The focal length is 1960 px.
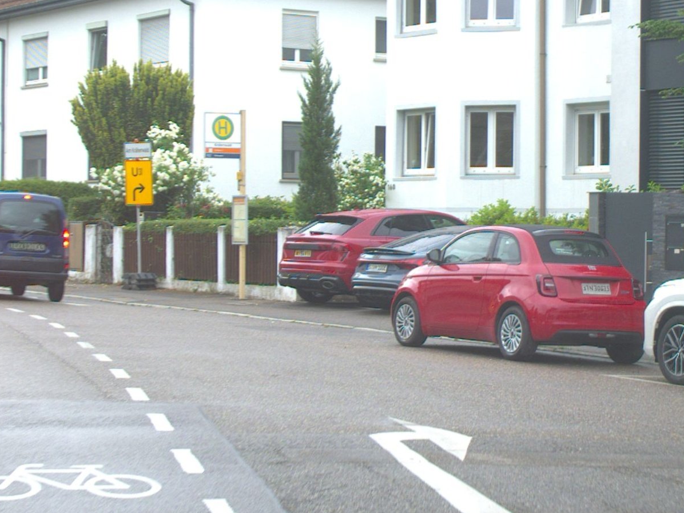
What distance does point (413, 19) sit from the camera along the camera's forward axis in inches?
1683

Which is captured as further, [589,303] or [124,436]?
[589,303]

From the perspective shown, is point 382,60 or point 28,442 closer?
point 28,442

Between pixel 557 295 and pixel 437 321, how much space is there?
249 centimetres

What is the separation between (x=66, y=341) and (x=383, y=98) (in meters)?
33.2

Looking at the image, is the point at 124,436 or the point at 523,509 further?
the point at 124,436

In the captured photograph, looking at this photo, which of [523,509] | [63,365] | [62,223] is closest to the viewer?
[523,509]

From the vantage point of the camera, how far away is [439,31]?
41934 millimetres

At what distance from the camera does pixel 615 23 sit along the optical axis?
39.4 m

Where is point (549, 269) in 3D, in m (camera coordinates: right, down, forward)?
(2.28, 0.14, 21.58)

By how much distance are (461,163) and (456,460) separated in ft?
101

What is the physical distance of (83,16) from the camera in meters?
55.7

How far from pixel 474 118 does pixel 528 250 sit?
64.1 ft

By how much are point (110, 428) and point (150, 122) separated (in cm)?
3089

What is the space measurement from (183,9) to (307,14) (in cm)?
322

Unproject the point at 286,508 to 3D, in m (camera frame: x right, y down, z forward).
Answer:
(-0.25, 1.14, 8.92)

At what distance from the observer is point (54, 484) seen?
9807 mm

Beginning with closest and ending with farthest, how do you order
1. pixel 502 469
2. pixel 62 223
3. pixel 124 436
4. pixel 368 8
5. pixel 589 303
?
pixel 502 469 → pixel 124 436 → pixel 589 303 → pixel 62 223 → pixel 368 8

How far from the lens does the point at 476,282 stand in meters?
22.7

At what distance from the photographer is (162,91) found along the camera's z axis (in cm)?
4259

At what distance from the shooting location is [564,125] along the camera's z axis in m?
40.9

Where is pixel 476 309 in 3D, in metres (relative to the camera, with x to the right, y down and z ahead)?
(1.55, 0.61, 22.70)

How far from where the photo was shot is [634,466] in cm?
1100
